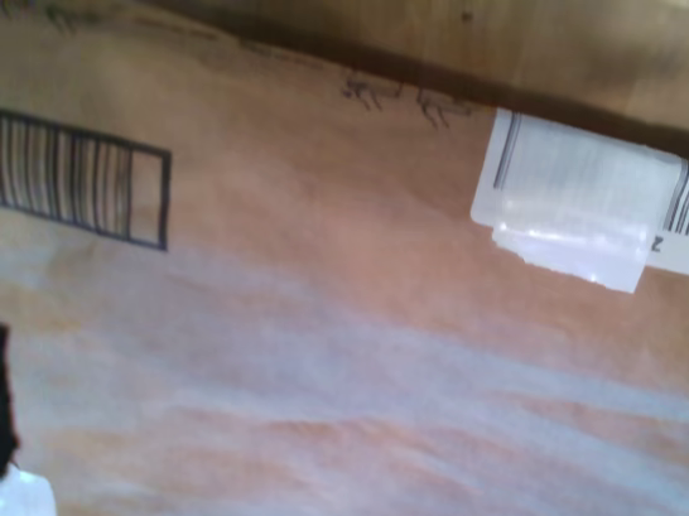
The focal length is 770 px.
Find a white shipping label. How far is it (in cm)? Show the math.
Pixel: (601, 199)
Edges: (583, 277), (618, 140)
Apparent size = √((618 - 583)² + (277 - 140)²) = 141 px
True size ≈ 4.4 cm
Distance from the camera = focal length · true size / apparent size = 770 · 4.4 / 141 = 24.0 cm
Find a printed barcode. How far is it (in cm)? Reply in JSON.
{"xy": [83, 175], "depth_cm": 27.5}
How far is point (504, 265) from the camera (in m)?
0.25
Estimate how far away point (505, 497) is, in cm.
34.8
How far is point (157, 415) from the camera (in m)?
0.36
